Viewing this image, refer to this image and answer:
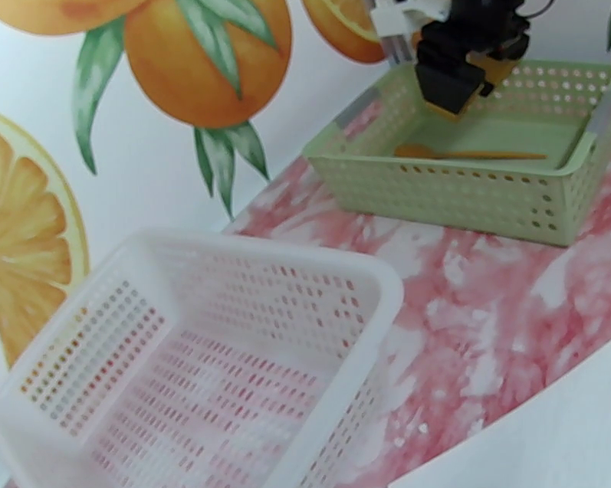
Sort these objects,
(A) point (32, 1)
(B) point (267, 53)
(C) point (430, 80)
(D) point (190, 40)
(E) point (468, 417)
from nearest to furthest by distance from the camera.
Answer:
1. (E) point (468, 417)
2. (C) point (430, 80)
3. (A) point (32, 1)
4. (D) point (190, 40)
5. (B) point (267, 53)

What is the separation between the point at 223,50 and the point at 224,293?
1.196 feet

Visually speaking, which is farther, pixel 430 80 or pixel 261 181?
pixel 261 181

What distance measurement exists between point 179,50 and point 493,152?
40.2 centimetres

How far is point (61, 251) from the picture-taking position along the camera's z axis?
552mm

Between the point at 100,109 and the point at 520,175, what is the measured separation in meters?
0.459

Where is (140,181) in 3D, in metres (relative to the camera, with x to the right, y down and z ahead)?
(-0.203, -0.078, 0.610)

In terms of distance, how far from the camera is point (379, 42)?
85.8 centimetres

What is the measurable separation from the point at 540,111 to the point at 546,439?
39.0 centimetres

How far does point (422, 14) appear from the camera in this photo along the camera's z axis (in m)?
0.455

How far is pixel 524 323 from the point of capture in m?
0.360

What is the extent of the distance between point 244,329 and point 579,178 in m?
0.318

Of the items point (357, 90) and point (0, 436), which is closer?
point (0, 436)

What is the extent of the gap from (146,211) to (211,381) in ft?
0.852

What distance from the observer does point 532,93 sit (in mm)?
526

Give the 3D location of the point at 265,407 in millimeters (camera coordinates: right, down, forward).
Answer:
(-33, 131, 404)

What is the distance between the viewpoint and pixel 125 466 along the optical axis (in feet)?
1.373

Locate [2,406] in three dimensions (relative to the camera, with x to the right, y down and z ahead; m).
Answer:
(-0.297, 0.148, 0.414)

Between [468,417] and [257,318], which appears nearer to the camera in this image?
[468,417]

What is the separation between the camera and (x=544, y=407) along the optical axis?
0.302m

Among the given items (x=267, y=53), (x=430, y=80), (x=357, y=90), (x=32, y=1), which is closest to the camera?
(x=430, y=80)

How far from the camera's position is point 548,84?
1.651 ft

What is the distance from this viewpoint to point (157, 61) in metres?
0.595
